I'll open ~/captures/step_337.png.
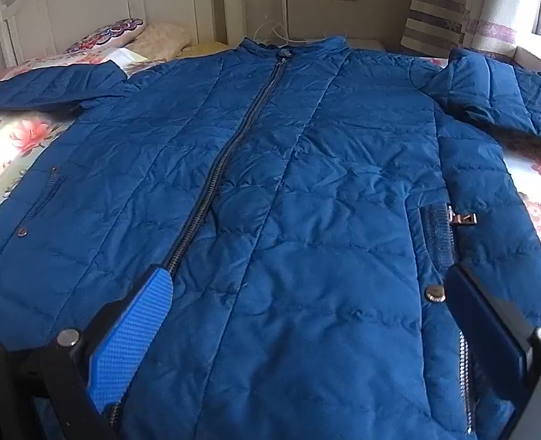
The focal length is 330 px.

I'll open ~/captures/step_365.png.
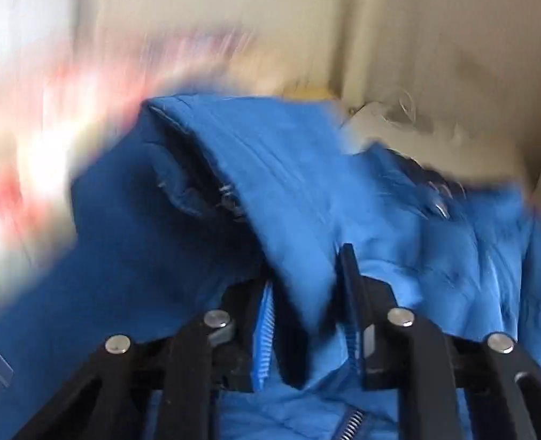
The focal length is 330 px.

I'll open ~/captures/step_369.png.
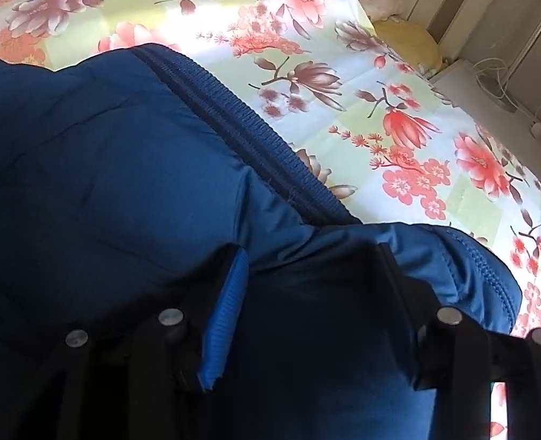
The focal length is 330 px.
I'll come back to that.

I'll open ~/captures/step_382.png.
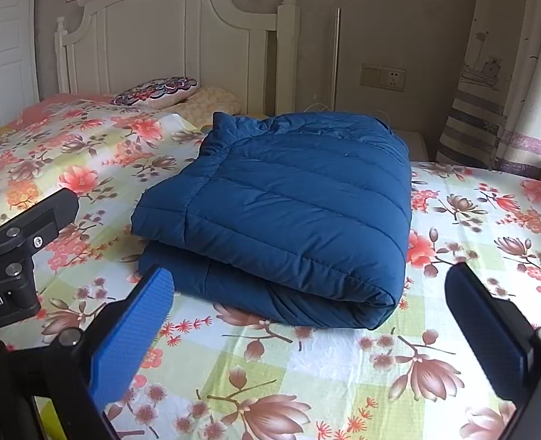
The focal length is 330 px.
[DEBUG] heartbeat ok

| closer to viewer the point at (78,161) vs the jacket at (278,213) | the jacket at (278,213) |
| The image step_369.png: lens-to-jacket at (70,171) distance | 100 millimeters |
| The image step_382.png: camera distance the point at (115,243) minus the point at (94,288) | 66 millimeters |
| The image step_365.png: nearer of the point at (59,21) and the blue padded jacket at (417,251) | the blue padded jacket at (417,251) |
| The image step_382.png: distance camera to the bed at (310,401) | 231 millimeters |
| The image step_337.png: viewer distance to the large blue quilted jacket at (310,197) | 241 millimeters |
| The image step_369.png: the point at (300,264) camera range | 121 millimeters |
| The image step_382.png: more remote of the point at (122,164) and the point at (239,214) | the point at (122,164) |
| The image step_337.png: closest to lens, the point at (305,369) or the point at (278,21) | the point at (305,369) |
